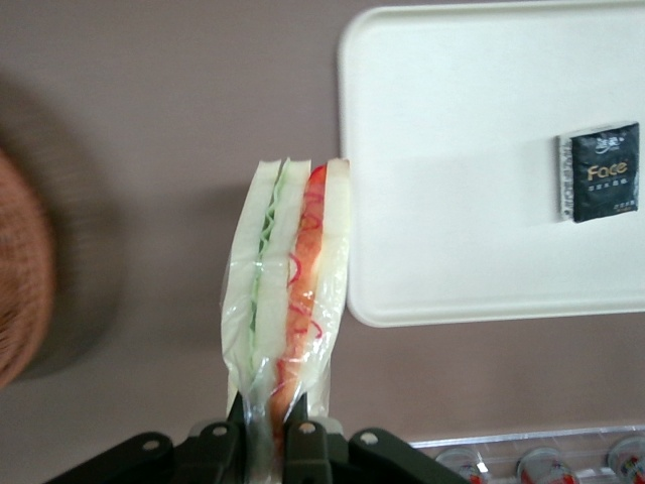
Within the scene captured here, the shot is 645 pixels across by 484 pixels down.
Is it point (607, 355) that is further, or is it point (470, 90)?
point (607, 355)

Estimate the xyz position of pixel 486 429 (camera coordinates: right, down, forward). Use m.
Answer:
(0.174, 0.197, 0.419)

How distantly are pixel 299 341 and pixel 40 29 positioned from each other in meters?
0.335

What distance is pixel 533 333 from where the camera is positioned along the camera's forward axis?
38.7 centimetres

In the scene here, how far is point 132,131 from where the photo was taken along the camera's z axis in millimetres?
322

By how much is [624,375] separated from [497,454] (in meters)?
0.155

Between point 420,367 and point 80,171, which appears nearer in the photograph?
point 80,171

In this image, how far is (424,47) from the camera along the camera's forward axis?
31.1 centimetres

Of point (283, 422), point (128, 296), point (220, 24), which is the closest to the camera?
point (283, 422)

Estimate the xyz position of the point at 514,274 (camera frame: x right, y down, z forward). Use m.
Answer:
(0.178, 0.026, 0.366)

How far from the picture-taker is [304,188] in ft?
0.515

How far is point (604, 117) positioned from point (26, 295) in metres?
0.494

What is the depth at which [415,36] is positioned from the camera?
0.308 metres

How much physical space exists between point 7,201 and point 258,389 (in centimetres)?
27.0

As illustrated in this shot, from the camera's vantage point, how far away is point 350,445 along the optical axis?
112mm

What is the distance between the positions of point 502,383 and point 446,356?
0.228 feet

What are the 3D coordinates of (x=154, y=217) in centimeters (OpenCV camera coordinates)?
(-15.0, -2.6, 34.3)

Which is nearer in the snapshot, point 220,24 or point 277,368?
point 277,368

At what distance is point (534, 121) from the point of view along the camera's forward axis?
32.8 cm

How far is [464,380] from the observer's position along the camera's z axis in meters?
0.401

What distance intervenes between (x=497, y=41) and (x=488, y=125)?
6.4cm

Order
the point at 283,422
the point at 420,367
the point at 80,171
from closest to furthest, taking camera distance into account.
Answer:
the point at 283,422
the point at 80,171
the point at 420,367

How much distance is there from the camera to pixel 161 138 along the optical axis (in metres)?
0.325
